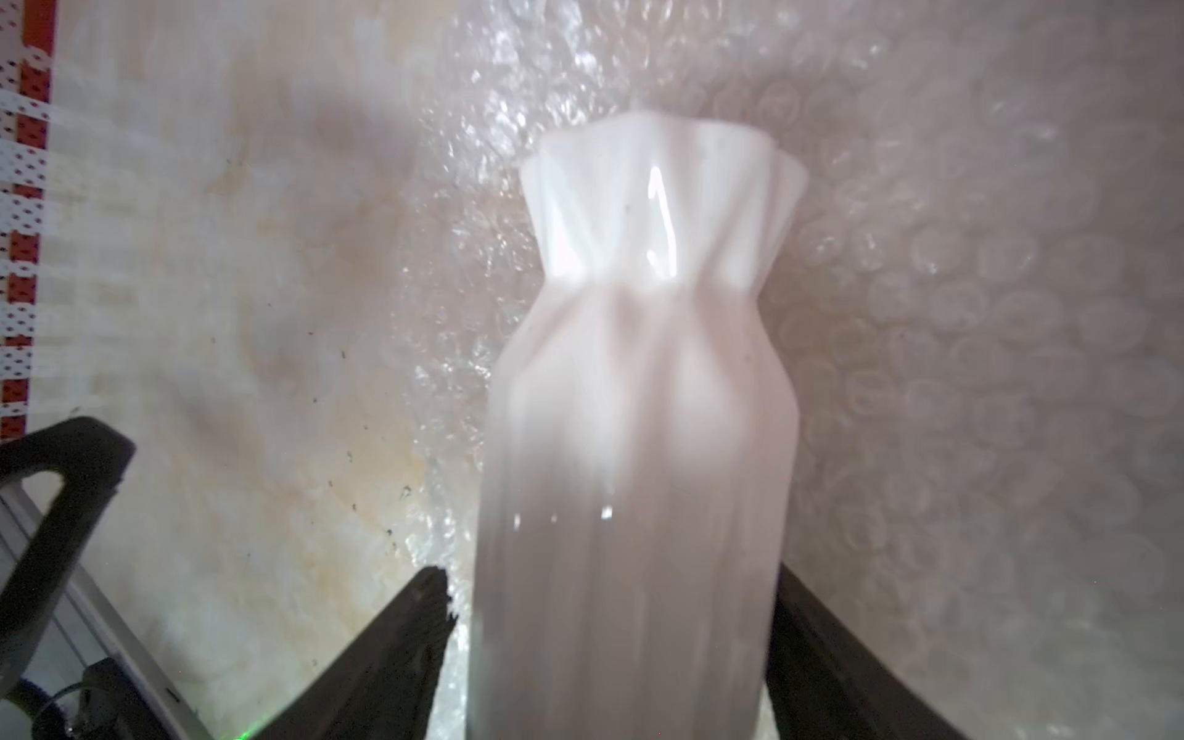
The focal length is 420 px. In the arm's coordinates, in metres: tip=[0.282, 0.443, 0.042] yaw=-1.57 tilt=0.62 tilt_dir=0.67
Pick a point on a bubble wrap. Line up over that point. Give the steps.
Bubble wrap: pixel (972, 299)
Spot straight below the gripper: (637, 550)
Gap right in the picture: about 0.076 m
Gap up in the picture: about 0.064 m
Picture right, in the arm's axes = (cos(yaw), sin(yaw)) = (cos(-1.57), sin(-1.57)) = (0.001, -1.000)
Picture up, in the arm's axes = (-sin(yaw), cos(yaw)) = (1.000, 0.001)
Move = gap right * picture right + gap up * picture up = 0.076 * (0.001, -1.000) + 0.064 * (1.000, 0.001) = (0.064, -0.076) m
New position = tip + move = (0.282, 0.443) + (0.064, -0.076) = (0.346, 0.367) m
Distance to move = sqrt(0.064^2 + (-0.076)^2) = 0.099 m
Lined up before the move (within 0.02 m)? 0.099 >= 0.02, so no
